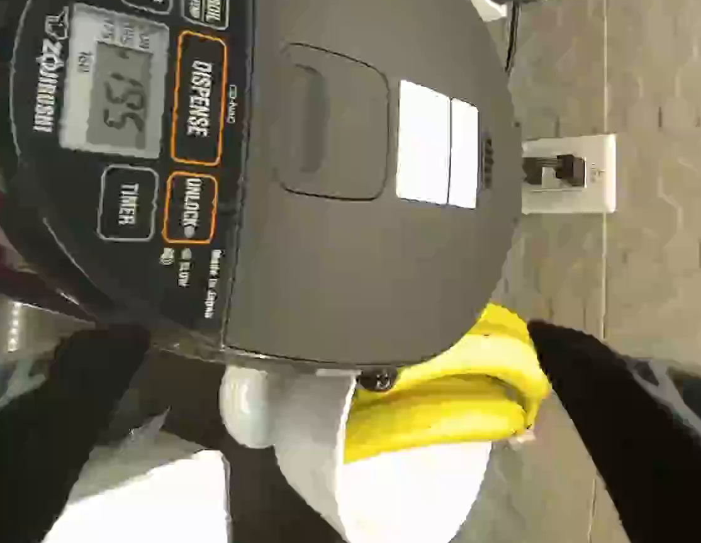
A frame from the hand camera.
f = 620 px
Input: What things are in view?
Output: In view are a Zojirushi appliance with a control panel, bananas, white containers, a wall outlet with a black plug, a tiled wall and dark gripper fingers.
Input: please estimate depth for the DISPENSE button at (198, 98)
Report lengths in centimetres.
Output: approximately 19.5 cm
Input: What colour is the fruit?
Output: Yellow
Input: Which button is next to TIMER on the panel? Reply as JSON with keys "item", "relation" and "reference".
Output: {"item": "UNLOCK button", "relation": "next to", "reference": "TIMER button"}
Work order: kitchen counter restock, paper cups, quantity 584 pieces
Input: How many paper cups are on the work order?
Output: The work order lists 584 pieces.
